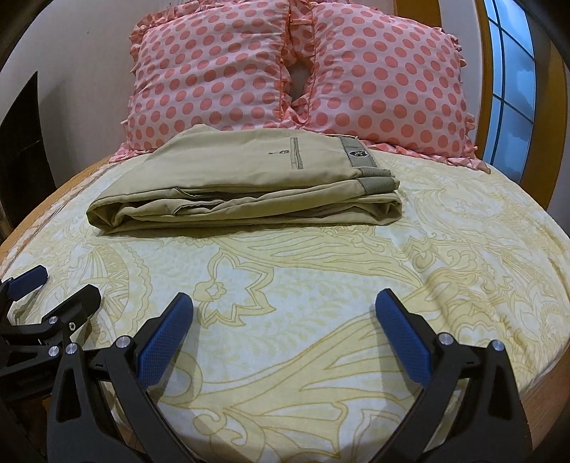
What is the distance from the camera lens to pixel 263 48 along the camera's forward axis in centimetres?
34.3

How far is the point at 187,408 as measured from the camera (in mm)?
65

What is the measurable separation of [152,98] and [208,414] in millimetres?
576

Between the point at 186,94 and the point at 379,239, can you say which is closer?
the point at 379,239

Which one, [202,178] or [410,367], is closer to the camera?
[410,367]

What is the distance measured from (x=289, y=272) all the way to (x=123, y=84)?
0.79m

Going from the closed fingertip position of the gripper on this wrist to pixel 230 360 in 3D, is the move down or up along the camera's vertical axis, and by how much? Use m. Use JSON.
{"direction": "down", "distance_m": 0.021}

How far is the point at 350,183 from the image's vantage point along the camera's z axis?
0.555 feet

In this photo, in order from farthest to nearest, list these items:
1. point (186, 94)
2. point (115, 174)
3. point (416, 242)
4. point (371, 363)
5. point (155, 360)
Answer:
point (186, 94), point (115, 174), point (416, 242), point (371, 363), point (155, 360)

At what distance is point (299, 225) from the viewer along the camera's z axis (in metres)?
0.17

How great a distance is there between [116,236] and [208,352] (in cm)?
15.7

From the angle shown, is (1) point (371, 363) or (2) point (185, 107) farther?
(2) point (185, 107)

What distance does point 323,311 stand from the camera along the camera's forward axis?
11.0 centimetres

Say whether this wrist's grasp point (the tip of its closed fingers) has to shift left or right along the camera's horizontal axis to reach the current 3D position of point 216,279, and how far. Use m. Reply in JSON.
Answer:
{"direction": "left", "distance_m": 0.043}

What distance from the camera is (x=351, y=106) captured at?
0.36 meters

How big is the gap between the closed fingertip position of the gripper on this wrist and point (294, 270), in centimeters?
1.6

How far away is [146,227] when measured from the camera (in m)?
0.17

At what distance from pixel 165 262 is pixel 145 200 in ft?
0.20

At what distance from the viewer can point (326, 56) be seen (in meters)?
0.34

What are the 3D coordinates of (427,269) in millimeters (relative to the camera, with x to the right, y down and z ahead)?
(93, 23, 121)

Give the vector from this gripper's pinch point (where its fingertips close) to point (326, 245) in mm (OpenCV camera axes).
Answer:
(28, -29, 24)

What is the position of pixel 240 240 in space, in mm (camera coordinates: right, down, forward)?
(-33, 4, 159)

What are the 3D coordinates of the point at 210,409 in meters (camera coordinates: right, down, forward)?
(-0.031, 0.073, 0.067)

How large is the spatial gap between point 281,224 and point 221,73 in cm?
40.2

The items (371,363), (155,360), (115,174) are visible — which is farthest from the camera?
(115,174)

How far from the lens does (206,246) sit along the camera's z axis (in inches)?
6.08

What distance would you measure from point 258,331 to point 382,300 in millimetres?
63
